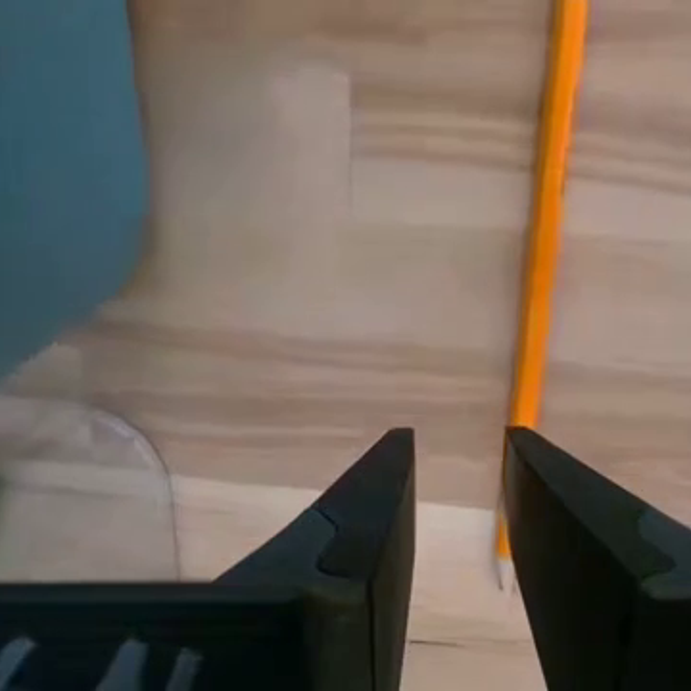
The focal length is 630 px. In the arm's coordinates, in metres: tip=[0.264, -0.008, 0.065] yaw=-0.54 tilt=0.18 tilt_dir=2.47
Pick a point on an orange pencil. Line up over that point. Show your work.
Orange pencil: pixel (563, 70)
Where the gripper would land: (493, 324)
Error right in the image ≈ 0.015 m
Error up in the image ≈ 0.068 m
Image right, in the arm's axes = (cos(yaw), sin(yaw)) = (cos(-0.54), sin(-0.54)) = (0.858, -0.514)
Image up, in the arm's axes = (-sin(yaw), cos(yaw)) = (0.514, 0.858)
Move = error right × image right + error up × image up = 0.015 × (0.858, -0.514) + 0.068 × (0.514, 0.858) = (0.048, 0.051) m
Goal = tip + move = (0.264, -0.008) + (0.048, 0.051) = (0.312, 0.043) m
Length of the move = √(0.048² + 0.051²) = 0.070 m
Lined up already (within 0.02 m)? 0.070 ≥ 0.02, so no
